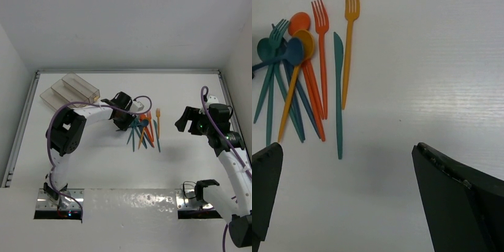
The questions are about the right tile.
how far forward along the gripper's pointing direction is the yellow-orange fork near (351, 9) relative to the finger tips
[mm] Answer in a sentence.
The forward distance from the fingertips along the gripper's pointing direction to the yellow-orange fork near (351, 9) is 260 millimeters.
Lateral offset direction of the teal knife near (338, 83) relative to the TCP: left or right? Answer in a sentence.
The teal knife near (338, 83) lies to the gripper's left.
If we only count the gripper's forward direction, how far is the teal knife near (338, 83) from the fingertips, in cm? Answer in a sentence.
Moving straight along its axis, the tool tip reaches the level of the teal knife near (338, 83) after 18.3 centimeters.
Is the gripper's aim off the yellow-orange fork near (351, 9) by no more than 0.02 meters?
no
